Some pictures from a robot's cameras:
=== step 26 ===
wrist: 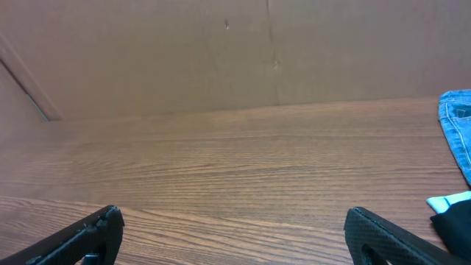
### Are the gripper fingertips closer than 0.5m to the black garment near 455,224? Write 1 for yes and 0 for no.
1

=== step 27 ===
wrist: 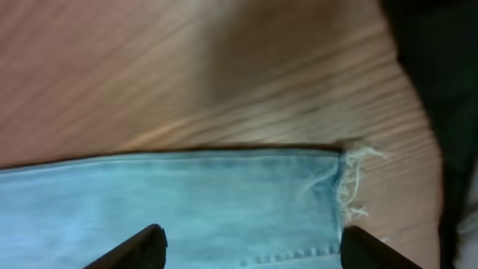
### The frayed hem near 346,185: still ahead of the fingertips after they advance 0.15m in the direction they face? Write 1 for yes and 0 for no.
0

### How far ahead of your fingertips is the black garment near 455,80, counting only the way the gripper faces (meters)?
0.056m from the fingertips.

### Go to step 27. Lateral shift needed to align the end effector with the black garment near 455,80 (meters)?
Should be 0.099m to the right.

